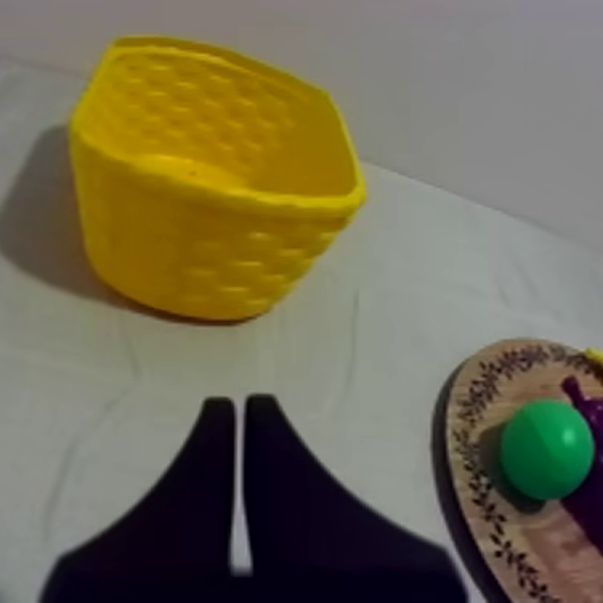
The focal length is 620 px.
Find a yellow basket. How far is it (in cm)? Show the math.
Pixel: (191, 228)
Edges: (69, 129), (333, 237)
Size in pixels = √((333 − 69)² + (237 − 129)²) = 285 px
Physical size ≈ 17.7 cm
Depth = focal length × physical size / size in pixels = 620 × 17.7 / 285 = 38.5 cm
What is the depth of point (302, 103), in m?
0.523
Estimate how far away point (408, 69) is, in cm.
66.3
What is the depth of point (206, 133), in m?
0.559
